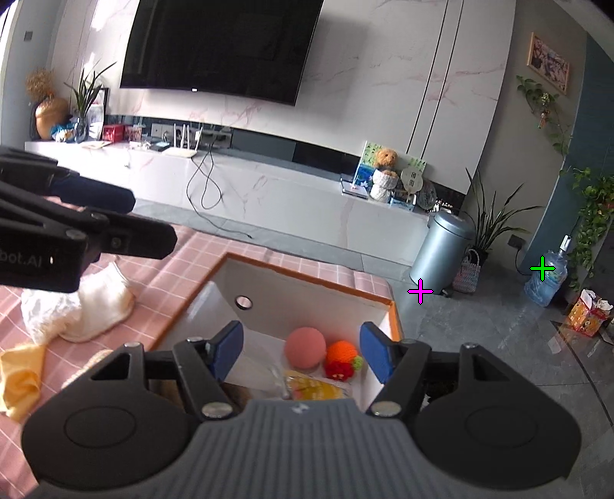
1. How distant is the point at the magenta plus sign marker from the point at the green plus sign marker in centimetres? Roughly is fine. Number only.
126
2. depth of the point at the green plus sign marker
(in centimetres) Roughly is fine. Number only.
167
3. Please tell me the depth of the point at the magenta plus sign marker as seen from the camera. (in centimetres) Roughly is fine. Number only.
146
